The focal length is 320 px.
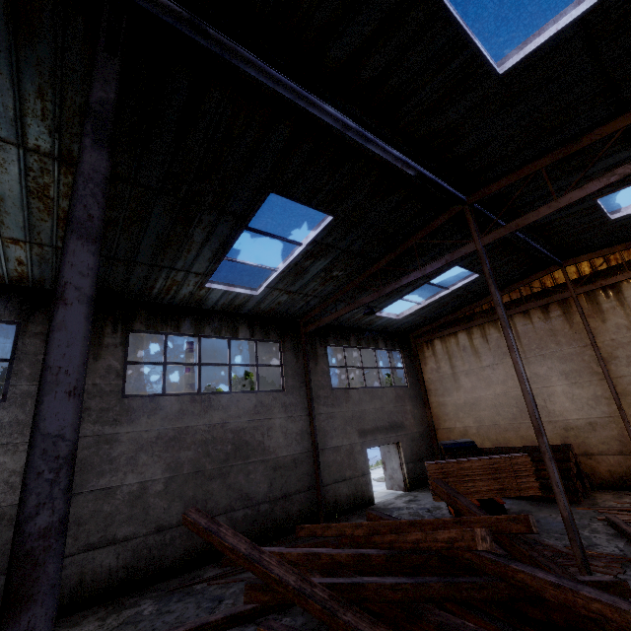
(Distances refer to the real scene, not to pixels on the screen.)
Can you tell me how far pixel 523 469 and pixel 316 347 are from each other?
8.40 m

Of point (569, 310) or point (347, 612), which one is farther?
point (569, 310)

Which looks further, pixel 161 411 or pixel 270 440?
pixel 270 440

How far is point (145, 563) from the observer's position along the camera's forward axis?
8250 mm

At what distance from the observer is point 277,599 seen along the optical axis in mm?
4289

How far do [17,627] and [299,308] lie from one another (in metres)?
11.4

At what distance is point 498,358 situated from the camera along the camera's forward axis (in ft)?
49.2

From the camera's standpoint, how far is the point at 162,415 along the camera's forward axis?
959 cm

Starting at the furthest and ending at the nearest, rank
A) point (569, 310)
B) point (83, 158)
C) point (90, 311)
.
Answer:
point (569, 310) → point (83, 158) → point (90, 311)

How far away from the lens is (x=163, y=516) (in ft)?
28.9

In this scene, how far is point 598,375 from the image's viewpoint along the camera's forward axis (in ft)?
39.7

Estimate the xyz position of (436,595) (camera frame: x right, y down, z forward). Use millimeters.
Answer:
(1667, 3859, 4355)

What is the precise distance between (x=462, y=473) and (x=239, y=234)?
29.0 feet

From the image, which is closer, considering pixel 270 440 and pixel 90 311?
pixel 90 311

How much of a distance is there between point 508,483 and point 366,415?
6859mm

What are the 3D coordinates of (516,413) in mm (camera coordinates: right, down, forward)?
(8998, 4399, 14148)

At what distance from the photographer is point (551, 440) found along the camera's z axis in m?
13.0

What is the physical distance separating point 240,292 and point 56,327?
8706 mm

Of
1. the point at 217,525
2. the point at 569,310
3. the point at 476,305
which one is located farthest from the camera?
the point at 476,305

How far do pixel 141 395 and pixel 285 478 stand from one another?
18.7ft

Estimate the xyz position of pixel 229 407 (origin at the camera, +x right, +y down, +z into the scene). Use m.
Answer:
(-2.98, 3.19, 10.91)

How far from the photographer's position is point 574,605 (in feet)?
12.1

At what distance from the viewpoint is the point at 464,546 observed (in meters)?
4.05
